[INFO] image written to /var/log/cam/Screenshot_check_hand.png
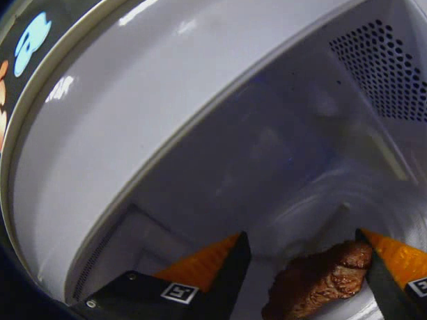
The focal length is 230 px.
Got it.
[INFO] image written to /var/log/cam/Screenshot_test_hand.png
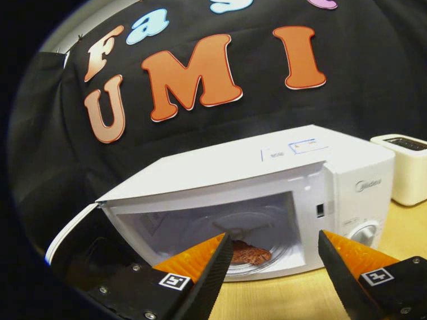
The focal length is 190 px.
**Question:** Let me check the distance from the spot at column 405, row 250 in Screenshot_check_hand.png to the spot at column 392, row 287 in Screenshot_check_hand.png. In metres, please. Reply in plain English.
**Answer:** ~0.03 metres

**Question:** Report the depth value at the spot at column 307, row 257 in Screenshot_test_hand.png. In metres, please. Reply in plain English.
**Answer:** It's roughly 0.21 metres from the lens.

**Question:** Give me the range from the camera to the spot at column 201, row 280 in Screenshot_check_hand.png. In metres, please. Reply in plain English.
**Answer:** Close to 0.09 metres.

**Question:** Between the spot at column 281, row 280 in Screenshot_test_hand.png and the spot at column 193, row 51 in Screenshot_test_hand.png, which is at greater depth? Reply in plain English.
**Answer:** The spot at column 193, row 51 in Screenshot_test_hand.png, by depth.

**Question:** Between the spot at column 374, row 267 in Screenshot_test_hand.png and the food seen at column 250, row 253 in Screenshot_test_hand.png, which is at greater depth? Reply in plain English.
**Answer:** Probably the food seen at column 250, row 253 in Screenshot_test_hand.png.

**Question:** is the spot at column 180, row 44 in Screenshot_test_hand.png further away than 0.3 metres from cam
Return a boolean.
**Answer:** True

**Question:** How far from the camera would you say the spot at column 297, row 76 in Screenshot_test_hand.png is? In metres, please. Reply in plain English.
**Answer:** 0.53 metres.

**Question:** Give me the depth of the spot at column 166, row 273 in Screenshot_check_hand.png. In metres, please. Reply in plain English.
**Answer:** It's roughly 0.10 metres from the lens.

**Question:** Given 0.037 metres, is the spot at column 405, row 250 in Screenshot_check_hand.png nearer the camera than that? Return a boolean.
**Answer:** False

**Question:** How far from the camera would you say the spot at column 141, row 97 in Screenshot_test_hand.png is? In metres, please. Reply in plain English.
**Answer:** Its depth is about 0.65 metres.

